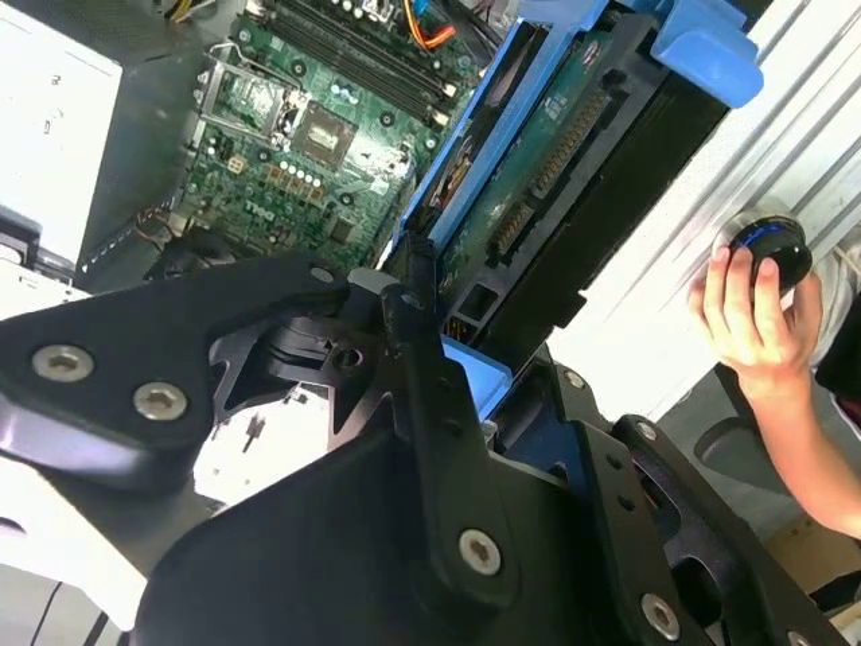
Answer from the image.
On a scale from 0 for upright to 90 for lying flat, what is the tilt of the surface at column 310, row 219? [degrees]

90

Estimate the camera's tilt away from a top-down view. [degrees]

32

